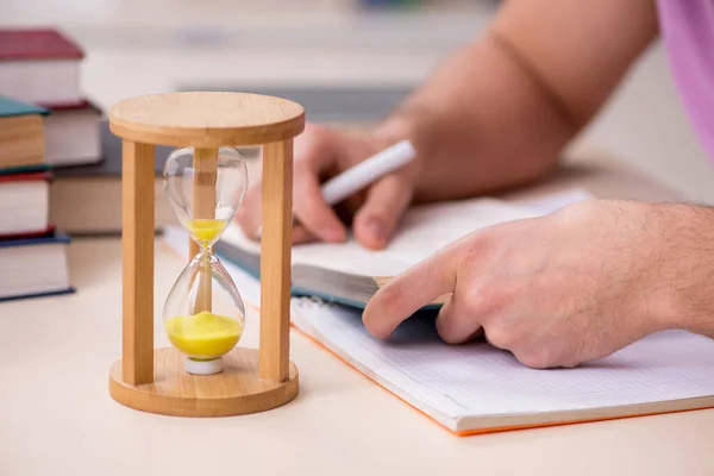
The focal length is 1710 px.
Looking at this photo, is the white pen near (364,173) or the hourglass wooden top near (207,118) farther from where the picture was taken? white pen
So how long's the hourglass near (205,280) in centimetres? 14.9
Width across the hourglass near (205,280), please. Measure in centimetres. 7.6
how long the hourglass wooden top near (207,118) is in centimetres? 8.6
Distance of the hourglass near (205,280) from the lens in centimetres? 81.0
